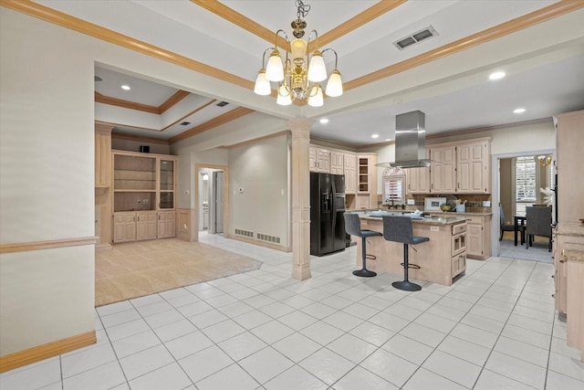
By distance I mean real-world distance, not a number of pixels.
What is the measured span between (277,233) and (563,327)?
4.75 meters

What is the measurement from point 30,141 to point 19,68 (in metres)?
0.54

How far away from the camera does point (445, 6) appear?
2098mm

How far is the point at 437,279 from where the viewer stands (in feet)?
12.7

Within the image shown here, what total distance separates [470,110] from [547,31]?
2.89 meters

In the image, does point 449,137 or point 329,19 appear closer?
point 329,19

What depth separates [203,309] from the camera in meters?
3.03

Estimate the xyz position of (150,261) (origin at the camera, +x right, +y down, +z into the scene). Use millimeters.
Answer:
(-2715, 1275, 5055)

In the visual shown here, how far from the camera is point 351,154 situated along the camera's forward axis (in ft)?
23.4

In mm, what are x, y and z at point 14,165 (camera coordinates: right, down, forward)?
(-2080, -219, 1978)

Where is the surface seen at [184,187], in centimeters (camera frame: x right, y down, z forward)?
(-309, -21, 762)

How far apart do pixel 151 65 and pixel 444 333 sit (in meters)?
3.75

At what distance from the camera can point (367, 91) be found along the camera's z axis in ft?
10.4

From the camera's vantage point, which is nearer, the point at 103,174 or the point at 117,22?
the point at 117,22

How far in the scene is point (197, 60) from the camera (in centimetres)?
279

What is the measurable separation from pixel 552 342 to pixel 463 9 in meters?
2.92

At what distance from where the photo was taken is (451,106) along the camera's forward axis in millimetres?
4391

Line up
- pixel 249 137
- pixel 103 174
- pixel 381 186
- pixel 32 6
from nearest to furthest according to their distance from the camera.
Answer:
pixel 32 6, pixel 249 137, pixel 103 174, pixel 381 186

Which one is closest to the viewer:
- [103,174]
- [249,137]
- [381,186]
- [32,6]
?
[32,6]

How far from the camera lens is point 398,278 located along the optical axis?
13.6 feet

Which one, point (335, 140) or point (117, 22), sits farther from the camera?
point (335, 140)

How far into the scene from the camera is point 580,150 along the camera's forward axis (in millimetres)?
3309

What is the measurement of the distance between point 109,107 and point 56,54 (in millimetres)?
4284
